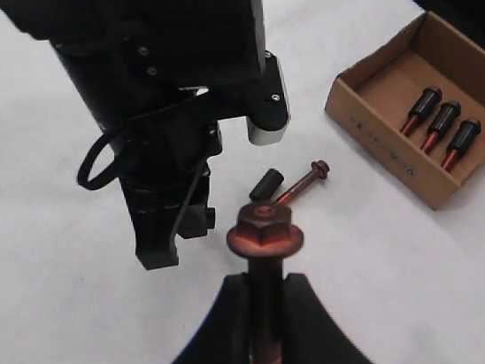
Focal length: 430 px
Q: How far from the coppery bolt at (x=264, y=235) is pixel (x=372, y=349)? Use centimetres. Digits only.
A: 29.9
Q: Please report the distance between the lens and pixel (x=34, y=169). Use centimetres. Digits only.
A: 42.5
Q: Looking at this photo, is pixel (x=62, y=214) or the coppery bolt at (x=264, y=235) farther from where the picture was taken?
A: pixel (x=62, y=214)
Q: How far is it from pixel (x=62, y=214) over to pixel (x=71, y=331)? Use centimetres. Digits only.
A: 10.4
